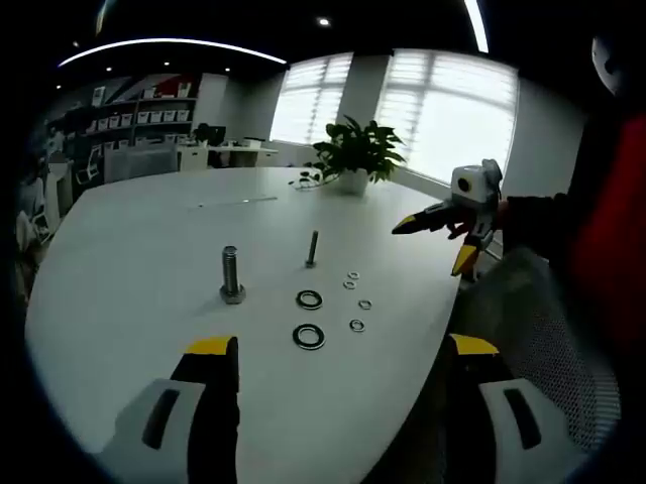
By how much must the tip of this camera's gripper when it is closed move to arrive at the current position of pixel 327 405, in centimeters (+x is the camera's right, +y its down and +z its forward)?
(-1.0, 8.1, 3.4)

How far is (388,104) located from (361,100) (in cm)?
42.0

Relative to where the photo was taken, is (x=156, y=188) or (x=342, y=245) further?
(x=156, y=188)

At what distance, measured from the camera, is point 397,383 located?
0.18 metres

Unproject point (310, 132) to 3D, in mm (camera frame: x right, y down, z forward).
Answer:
(-420, -1980, 3328)

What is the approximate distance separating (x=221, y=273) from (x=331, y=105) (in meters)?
3.56

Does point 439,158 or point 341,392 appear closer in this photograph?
point 341,392

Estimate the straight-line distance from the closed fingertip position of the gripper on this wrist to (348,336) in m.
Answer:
0.12

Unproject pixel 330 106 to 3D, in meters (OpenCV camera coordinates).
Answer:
(-0.065, -2.299, 2.968)

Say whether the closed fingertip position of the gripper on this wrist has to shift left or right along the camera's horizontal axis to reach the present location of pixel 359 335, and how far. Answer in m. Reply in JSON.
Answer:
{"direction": "right", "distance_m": 0.026}

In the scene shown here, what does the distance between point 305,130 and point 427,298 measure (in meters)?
3.79

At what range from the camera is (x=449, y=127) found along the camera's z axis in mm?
1964

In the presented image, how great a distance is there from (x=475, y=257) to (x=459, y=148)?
7.896 feet

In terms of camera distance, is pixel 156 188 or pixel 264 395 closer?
pixel 264 395

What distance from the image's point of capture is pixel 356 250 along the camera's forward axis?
44.3cm

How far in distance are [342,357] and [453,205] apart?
0.29 meters

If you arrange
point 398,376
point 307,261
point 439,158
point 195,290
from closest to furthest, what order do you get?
1. point 398,376
2. point 195,290
3. point 307,261
4. point 439,158

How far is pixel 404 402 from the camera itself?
0.16 meters

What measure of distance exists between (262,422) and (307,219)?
1.569 ft

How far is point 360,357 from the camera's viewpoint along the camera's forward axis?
0.21m

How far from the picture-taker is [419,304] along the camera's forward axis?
31.7 cm

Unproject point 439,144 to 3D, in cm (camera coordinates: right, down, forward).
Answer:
(124.0, -120.4, 210.5)

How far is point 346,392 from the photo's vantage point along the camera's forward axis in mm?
165

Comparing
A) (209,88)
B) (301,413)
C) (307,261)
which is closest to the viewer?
(301,413)

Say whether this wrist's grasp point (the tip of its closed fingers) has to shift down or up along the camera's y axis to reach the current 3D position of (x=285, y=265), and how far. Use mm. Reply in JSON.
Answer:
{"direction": "up", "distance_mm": 28}

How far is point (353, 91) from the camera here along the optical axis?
2.56 metres

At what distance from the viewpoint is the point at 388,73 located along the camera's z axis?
2.19 meters
